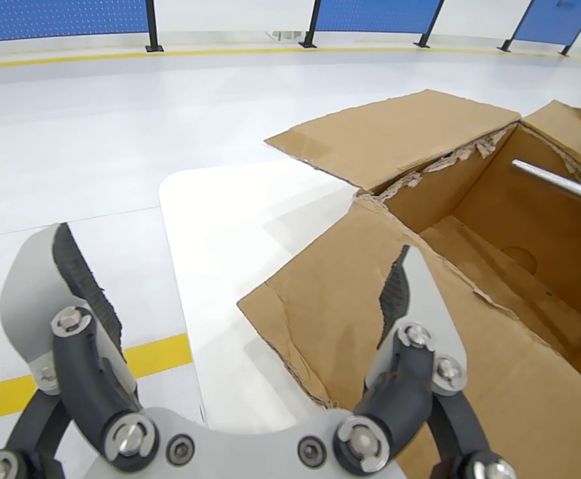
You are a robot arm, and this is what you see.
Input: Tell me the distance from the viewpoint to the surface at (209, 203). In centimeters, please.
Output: Around 41.6 cm.
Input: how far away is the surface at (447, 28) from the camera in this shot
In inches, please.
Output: Around 138.1 in.
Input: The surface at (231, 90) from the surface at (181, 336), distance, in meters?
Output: Around 1.738 m.
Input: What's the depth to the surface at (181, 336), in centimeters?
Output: Around 93.7 cm.
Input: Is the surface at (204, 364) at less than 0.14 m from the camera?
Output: No.
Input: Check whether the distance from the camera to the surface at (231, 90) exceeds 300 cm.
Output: No.
